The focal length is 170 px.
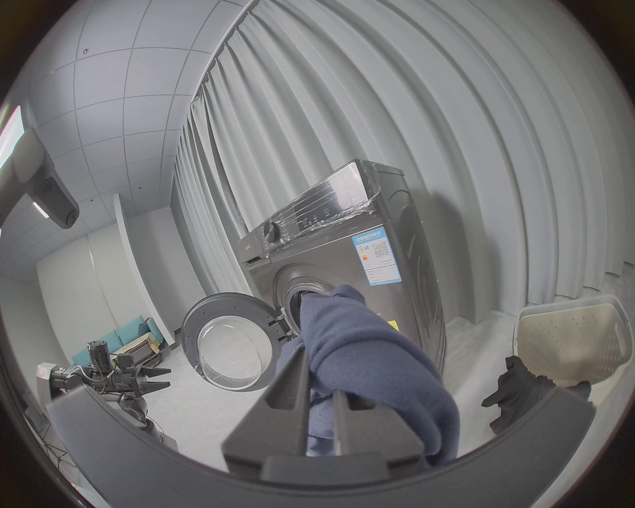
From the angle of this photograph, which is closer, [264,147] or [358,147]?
[358,147]

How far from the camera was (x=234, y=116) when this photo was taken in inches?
42.37

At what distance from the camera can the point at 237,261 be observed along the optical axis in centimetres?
151.1

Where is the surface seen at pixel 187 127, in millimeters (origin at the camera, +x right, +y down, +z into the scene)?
(-1553, -1497, 1436)

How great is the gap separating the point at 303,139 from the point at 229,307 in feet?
3.117

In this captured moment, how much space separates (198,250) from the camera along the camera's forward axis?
2.271 metres

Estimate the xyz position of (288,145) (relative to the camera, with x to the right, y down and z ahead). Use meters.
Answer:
(-0.196, -0.708, 1.010)

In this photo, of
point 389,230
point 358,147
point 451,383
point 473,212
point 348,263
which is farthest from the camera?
point 358,147

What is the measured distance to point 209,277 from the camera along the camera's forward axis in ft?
7.864

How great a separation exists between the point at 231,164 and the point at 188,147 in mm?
962

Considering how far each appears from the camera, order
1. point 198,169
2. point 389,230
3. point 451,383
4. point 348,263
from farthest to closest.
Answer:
point 198,169, point 451,383, point 348,263, point 389,230

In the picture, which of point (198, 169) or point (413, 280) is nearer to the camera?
point (413, 280)

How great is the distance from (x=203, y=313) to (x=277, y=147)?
1.042 meters

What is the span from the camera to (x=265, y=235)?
0.486 m

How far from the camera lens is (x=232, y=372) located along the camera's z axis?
0.580 metres

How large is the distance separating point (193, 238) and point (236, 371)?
2418 mm

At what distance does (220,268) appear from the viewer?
1.888 m

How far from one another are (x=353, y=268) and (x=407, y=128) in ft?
2.363

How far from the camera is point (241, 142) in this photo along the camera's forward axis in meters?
1.188

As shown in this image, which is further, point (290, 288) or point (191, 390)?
point (191, 390)

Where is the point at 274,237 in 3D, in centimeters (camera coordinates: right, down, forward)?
(-11.8, -4.3, 45.3)

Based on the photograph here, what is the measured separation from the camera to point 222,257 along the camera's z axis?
1.728 meters

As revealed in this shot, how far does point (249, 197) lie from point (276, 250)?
1.053 m
